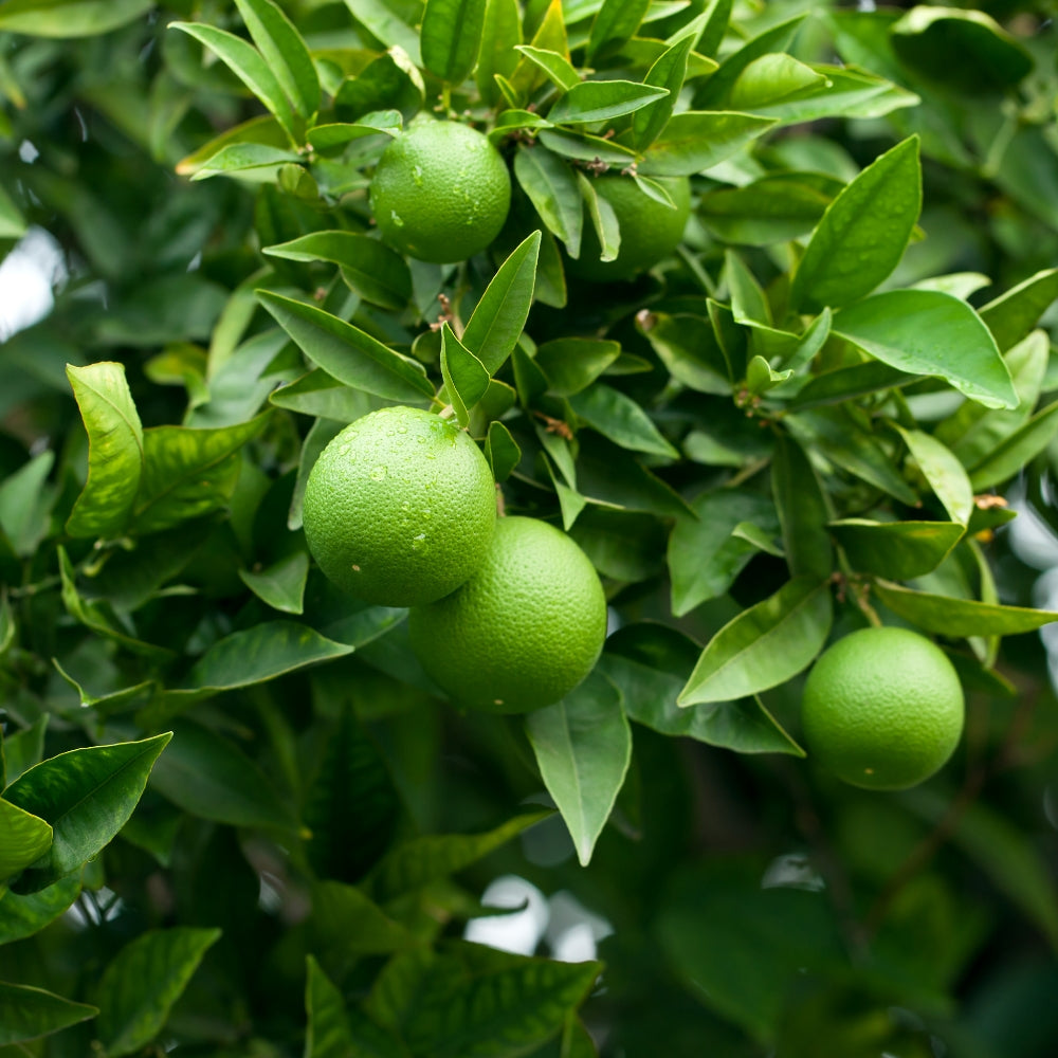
> How much is the distance from the green leaf at (662, 685) to the glossy leaf at (583, 756) in m? Roughly is fine.
Between the green leaf at (662, 685) and the glossy leaf at (583, 756), the distance is 0.05 m.
> Judging from the image, how far is the round fruit at (399, 508) from the spot at (537, 391) in m? Roughly is fine.
Going straight from the round fruit at (399, 508) to the spot at (537, 391) covers 0.10 m.
> How far is the spot at (367, 6) from the spot at (164, 470) in m? Roughly is fine.
A string stretched from the spot at (367, 6) to the spot at (164, 470) would measure 0.18 m.
> between the green leaf at (662, 685) and the round fruit at (399, 508) which is further from camera
Of the green leaf at (662, 685) and the round fruit at (399, 508), the more distant from the viewpoint is the green leaf.
> the depth at the spot at (148, 518) in m? Roughly is fine.
From the lens, the spot at (148, 518) is about 0.57 m away.
> Depth to the glossy leaf at (583, 756), please. Measure in m. Roughly is fine.
Measured from the camera, the glossy leaf at (583, 756) is 0.53 m away.
